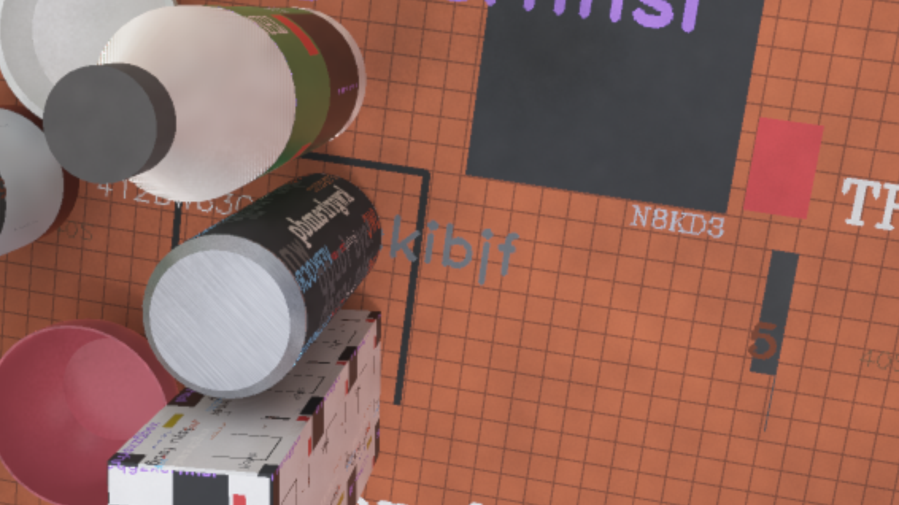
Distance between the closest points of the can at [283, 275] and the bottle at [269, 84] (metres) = 0.011
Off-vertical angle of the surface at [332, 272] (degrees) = 0
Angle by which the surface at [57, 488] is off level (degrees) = 83
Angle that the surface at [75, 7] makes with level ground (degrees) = 0
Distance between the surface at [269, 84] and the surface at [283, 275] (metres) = 0.059
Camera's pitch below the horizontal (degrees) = 75
